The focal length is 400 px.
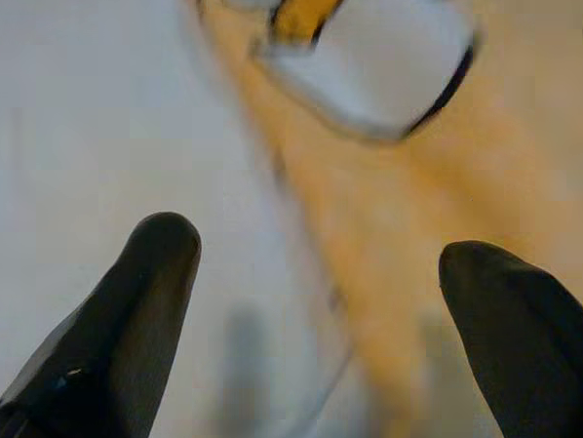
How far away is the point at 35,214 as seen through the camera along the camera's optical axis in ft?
0.67

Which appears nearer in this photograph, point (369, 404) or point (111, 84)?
point (369, 404)

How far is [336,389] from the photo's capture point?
162mm

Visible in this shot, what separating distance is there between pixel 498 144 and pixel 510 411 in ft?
0.50

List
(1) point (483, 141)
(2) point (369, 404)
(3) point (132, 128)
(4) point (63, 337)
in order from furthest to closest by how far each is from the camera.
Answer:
(3) point (132, 128) > (1) point (483, 141) > (2) point (369, 404) > (4) point (63, 337)

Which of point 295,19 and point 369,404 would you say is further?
point 295,19

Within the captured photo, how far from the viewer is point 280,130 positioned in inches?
8.64

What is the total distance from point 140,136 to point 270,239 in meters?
0.11

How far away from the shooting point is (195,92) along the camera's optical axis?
0.26 meters

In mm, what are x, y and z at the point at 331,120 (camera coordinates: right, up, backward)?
(22, 54, -217)

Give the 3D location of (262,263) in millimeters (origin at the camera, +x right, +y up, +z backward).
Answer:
(-14, -21, -188)

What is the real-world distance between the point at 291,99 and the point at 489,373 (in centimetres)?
18.8

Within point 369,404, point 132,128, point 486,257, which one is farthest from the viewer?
point 132,128

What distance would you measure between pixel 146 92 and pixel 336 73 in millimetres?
125

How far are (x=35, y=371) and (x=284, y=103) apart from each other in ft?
0.66

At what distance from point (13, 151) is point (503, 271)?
26.2cm

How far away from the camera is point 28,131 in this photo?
0.24 m

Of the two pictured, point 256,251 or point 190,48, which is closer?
point 256,251

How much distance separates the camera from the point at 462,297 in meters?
0.09

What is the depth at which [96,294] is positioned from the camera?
6.9 cm

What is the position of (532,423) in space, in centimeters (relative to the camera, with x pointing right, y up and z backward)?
(4.2, -3.6, -7.0)

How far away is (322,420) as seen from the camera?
0.16 metres

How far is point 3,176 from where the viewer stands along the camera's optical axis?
0.724 ft
